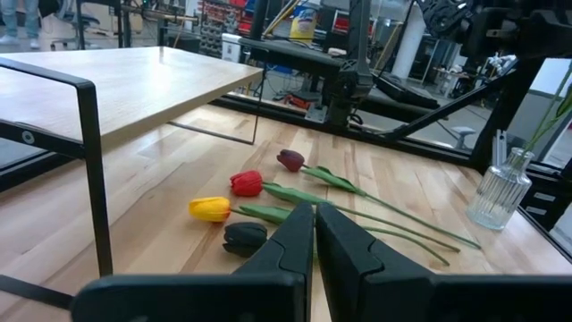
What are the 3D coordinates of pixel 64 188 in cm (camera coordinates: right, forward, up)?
(-27.2, 34.8, -3.0)

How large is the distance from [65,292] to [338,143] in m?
0.568

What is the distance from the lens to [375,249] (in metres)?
0.068

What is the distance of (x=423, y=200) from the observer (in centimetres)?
52.8

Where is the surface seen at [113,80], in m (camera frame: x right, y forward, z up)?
(-0.173, 0.283, 0.081)

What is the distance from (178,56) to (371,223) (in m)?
0.406

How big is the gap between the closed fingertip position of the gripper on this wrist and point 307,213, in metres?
0.017

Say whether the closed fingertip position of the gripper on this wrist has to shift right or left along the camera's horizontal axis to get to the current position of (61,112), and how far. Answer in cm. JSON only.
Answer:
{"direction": "left", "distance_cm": 16.3}

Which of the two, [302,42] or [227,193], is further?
[302,42]

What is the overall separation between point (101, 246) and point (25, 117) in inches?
3.66

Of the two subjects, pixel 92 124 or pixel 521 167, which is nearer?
pixel 92 124

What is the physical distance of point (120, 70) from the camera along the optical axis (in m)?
0.324

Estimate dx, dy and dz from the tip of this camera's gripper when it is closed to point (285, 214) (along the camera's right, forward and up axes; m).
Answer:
(-0.014, 0.257, -0.045)

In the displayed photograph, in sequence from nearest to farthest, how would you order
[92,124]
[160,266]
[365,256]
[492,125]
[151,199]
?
[365,256] < [92,124] < [160,266] < [151,199] < [492,125]

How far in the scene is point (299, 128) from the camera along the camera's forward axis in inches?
28.44

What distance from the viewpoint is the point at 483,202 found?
48.2cm

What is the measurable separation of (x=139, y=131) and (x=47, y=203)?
208mm

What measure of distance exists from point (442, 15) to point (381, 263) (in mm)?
513

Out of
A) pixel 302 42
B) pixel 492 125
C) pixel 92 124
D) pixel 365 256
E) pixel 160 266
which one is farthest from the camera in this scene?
pixel 302 42

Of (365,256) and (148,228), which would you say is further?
(148,228)

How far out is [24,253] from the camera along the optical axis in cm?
25.9

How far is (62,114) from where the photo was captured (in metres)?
0.190

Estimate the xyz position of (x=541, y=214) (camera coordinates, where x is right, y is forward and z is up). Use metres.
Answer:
(0.639, 0.724, -0.128)

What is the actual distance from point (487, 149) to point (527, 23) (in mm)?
440

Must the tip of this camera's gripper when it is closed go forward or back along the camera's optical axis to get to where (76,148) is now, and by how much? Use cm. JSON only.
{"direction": "forward", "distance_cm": 5.6}

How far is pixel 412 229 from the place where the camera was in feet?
1.441

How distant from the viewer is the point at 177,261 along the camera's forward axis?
291mm
